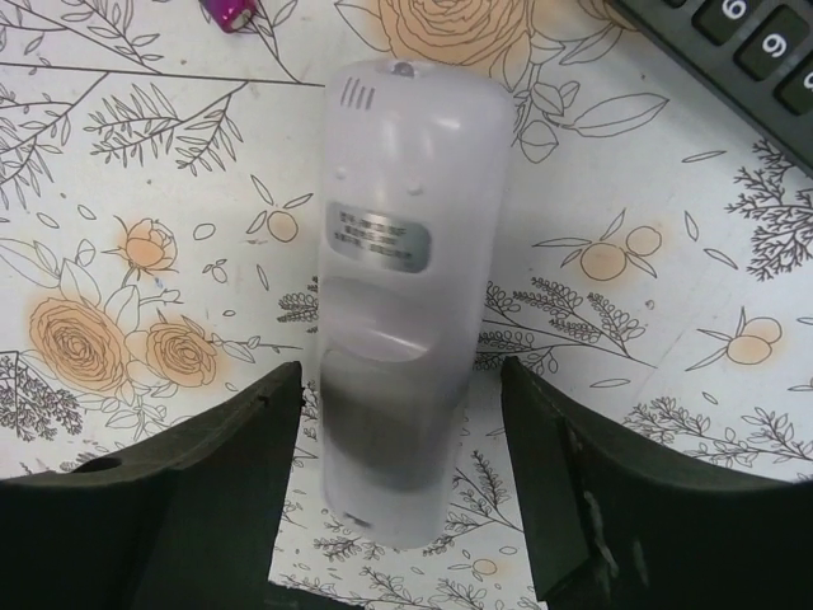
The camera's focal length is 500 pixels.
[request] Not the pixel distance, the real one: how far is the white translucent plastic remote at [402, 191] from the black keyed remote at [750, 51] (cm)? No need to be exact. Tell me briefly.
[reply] Straight line: 7 cm.
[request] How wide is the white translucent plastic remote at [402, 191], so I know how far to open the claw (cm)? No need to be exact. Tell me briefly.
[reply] Approximately 4 cm.
